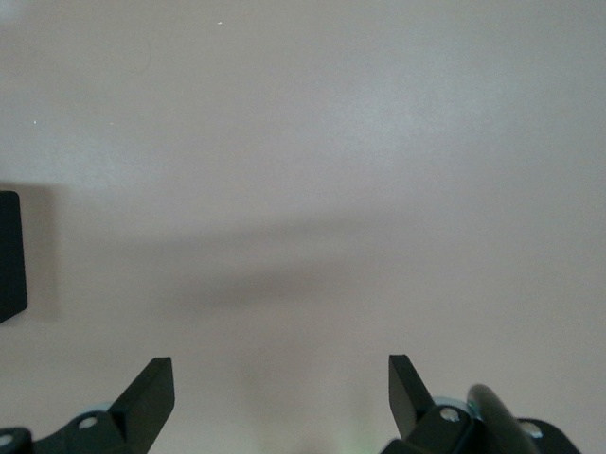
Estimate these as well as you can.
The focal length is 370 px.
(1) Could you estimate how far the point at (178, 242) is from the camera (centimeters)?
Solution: 63 cm
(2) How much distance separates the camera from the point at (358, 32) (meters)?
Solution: 0.54 m
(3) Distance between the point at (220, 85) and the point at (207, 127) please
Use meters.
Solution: 0.07 m
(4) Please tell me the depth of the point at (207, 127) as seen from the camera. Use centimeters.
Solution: 59 cm
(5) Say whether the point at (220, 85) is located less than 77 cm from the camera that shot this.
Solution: yes
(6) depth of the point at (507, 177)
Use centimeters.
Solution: 55 cm
